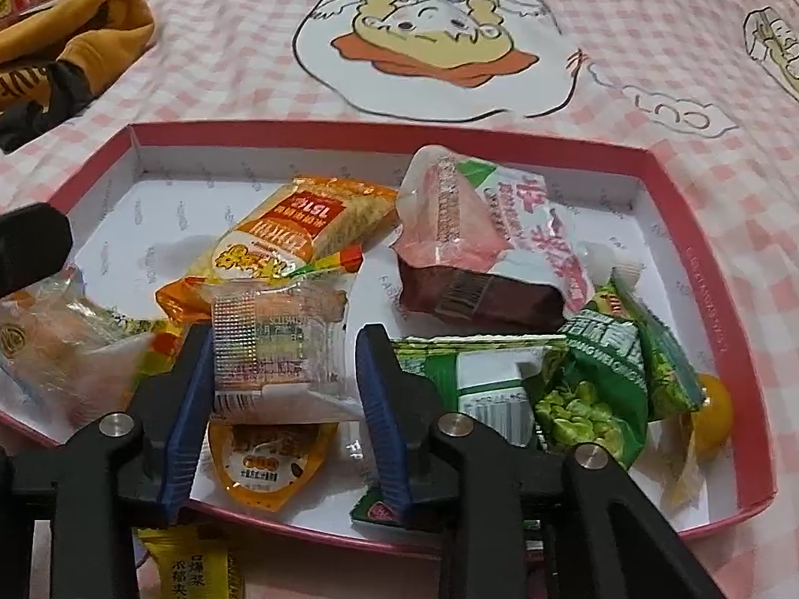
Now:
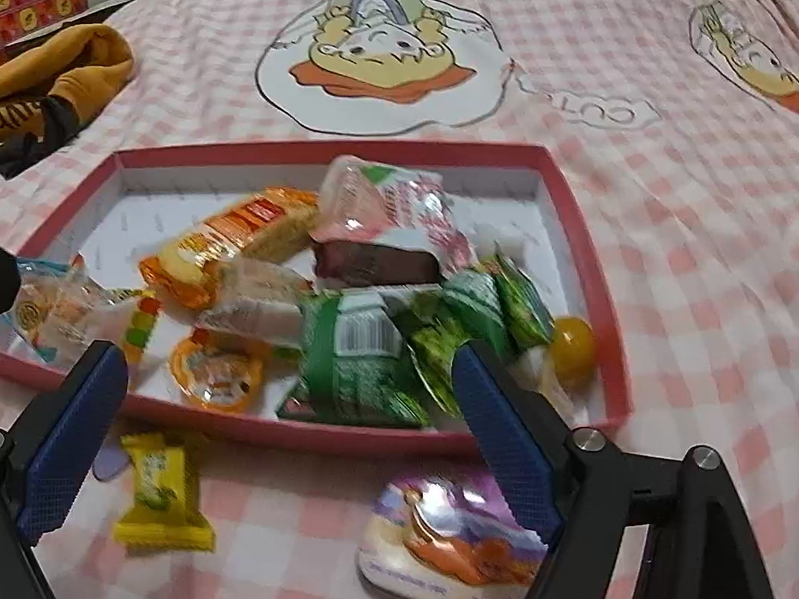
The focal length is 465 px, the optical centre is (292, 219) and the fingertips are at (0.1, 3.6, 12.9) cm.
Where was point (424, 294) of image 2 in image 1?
[553, 349]
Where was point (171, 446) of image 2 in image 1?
[209, 546]
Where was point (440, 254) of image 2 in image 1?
[564, 288]
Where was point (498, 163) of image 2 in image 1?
[592, 166]
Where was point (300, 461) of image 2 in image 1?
[381, 566]
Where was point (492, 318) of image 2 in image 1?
[637, 384]
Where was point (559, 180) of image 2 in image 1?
[672, 192]
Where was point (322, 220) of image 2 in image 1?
[409, 231]
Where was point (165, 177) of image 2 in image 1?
[190, 158]
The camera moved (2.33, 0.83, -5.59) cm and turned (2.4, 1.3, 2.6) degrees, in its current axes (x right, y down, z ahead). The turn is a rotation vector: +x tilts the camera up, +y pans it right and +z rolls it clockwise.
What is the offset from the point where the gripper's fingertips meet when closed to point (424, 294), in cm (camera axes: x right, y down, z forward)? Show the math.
Match in image 1: (553, 349)
Lens distortion: too large to triangulate
Depth ≈ 16.3 cm
Right of the camera ≈ 4.8 cm
Down from the camera ≈ 2.7 cm
Offset = (right, down, depth) - fingertips = (4.8, 2.7, 16.3) - (0.1, 3.6, 12.9) = (4.7, -0.9, 3.4) cm
Between the fingers? no
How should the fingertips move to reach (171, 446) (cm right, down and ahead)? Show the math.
Match in image 1: (209, 546)
Lens distortion: too large to triangulate
Depth ≈ 14.9 cm
Right of the camera ≈ -4.4 cm
Down from the camera ≈ 8.2 cm
Offset = (right, down, depth) - fingertips = (-4.4, 8.2, 14.9) - (0.1, 3.6, 12.9) = (-4.5, 4.6, 2.0) cm
Between the fingers? no
